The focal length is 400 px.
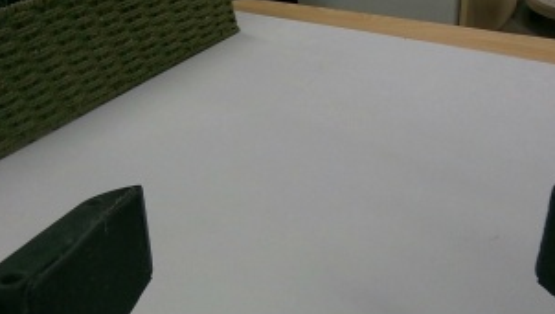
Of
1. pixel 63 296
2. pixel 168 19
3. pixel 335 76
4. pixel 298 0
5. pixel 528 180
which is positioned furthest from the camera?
pixel 298 0

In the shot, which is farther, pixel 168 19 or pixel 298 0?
pixel 298 0

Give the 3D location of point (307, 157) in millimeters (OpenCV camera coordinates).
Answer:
(25, 0, 317)

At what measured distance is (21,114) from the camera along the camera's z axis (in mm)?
408

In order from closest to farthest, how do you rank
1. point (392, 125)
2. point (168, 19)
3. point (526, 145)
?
point (526, 145) → point (392, 125) → point (168, 19)

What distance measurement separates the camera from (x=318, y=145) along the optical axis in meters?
0.33

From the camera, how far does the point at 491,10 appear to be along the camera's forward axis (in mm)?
1552

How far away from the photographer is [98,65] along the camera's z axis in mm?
445

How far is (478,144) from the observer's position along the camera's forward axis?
0.944ft

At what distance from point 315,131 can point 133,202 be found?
265 millimetres

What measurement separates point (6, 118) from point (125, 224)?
1.291ft

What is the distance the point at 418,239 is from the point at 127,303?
0.621 feet

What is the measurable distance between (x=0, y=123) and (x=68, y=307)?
406mm

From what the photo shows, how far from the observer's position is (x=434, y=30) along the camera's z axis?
48.9 cm

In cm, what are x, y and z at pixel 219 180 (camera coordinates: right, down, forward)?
(-4.5, 1.9, 31.6)

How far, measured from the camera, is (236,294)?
9.13 inches

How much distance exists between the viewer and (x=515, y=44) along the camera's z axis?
424mm

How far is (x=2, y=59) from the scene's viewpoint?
38.6 centimetres

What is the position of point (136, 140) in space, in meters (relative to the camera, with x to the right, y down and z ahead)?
(-0.132, -0.015, 0.389)

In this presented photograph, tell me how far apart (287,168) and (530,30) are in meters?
1.77

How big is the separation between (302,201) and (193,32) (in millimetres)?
321
